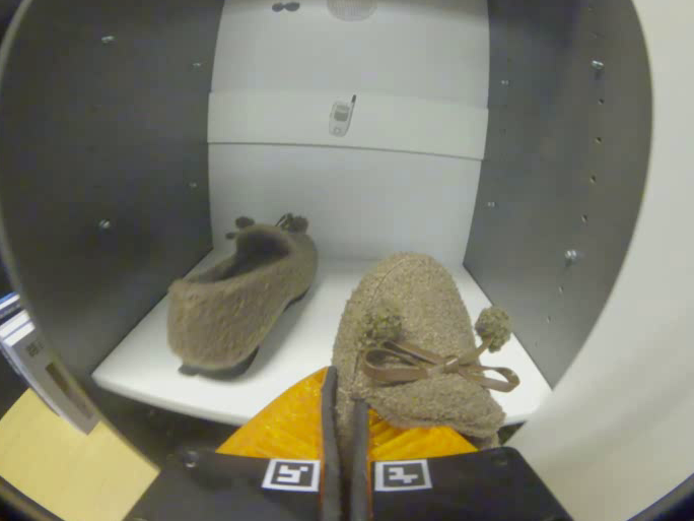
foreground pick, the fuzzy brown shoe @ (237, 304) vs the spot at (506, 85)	The fuzzy brown shoe @ (237, 304).
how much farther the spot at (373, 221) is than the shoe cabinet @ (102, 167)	22.5 cm.
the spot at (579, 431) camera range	14.4 cm.
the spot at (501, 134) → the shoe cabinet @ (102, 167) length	37.9 cm.
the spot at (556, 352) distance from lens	20.6 cm.
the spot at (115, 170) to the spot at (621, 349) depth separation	7.3 cm.
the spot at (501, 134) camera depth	31.0 cm.
